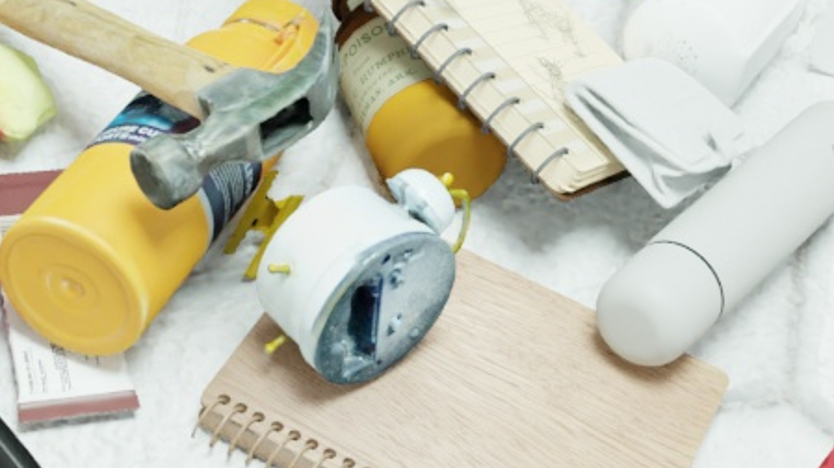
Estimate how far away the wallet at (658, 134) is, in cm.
88.4
